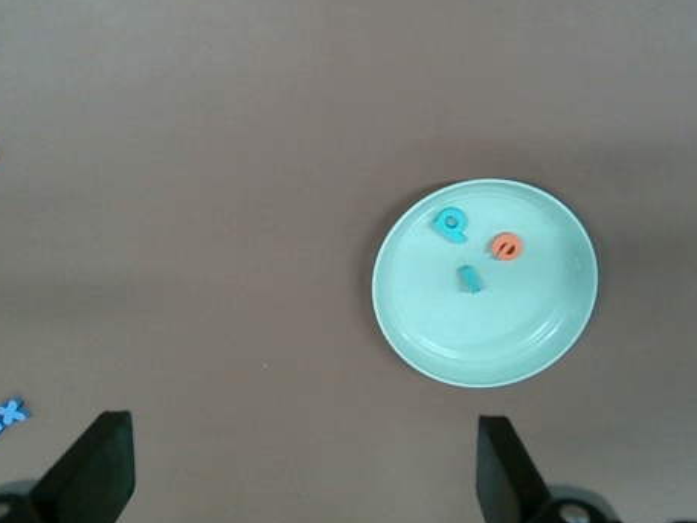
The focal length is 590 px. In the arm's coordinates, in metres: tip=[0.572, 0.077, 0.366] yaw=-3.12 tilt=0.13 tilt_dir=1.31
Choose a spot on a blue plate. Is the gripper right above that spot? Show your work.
Blue plate: pixel (476, 319)
Going straight down, the gripper lands at: (348, 180)
Offset right in the picture ≈ 0.118 m
Offset up in the picture ≈ -0.132 m
Picture right, in the arm's axes = (cos(yaw), sin(yaw)) = (cos(-3.12), sin(-3.12)) = (-1.000, -0.022)
Picture up, in the arm's axes = (-sin(yaw), cos(yaw)) = (0.022, -1.000)
Move = offset right × picture right + offset up × picture up = 0.118 × (-1.000, -0.022) + (-0.132) × (0.022, -1.000) = (-0.121, 0.129) m
New position = tip + move = (0.572, 0.077) + (-0.121, 0.129) = (0.451, 0.206) m
Distance to move = √((-0.121)² + 0.129²) = 0.177 m
Lined up (within 0.02 m)? 0.177 ≥ 0.02, so no
